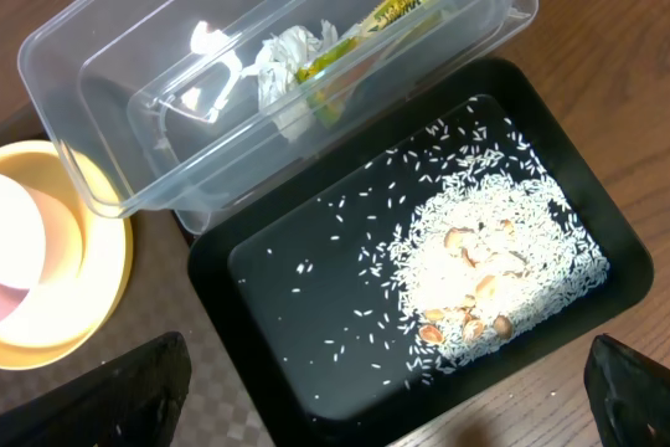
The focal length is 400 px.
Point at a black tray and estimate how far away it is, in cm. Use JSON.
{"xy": [274, 323], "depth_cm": 31.3}
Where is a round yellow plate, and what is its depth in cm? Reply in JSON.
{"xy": [22, 160], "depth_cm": 35.1}
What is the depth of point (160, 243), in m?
0.338
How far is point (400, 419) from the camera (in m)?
0.288
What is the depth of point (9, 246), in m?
0.328
